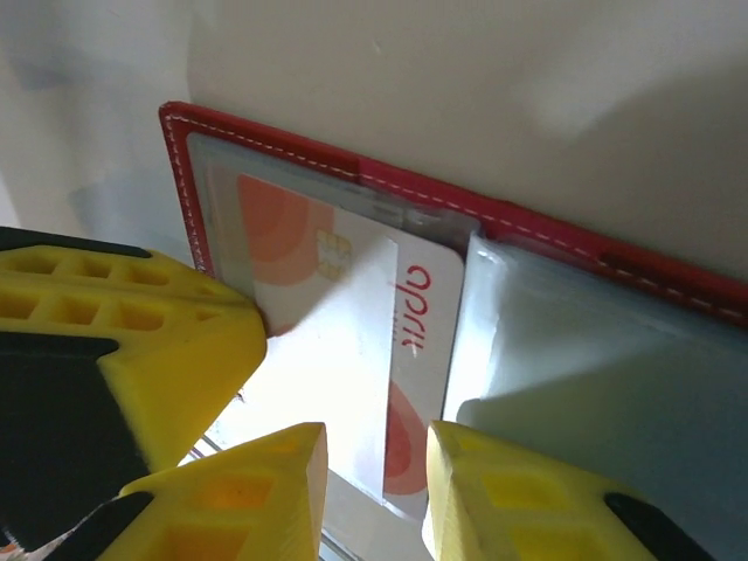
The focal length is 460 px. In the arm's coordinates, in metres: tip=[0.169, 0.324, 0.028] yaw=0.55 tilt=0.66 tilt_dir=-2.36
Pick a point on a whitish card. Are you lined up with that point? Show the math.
Whitish card: pixel (397, 316)
Where the gripper would land if lowered straight down: (410, 408)
Gap right in the picture ~ -0.005 m
Gap up in the picture ~ 0.025 m
Picture right, in the arm's axes = (cos(yaw), sin(yaw)) = (cos(0.55), sin(0.55)) = (0.853, 0.523)
Picture up, in the arm's axes = (-sin(yaw), cos(yaw)) = (-0.523, 0.853)
Move = gap right * picture right + gap up * picture up = -0.005 * (0.853, 0.523) + 0.025 * (-0.523, 0.853) = (-0.017, 0.019) m
Goal = tip + move = (0.169, 0.324) + (-0.017, 0.019) = (0.152, 0.343) m
Length of the move = sqrt((-0.017)**2 + 0.019**2) = 0.025 m
Lined up (within 0.02 m)? 0.025 >= 0.02, so no
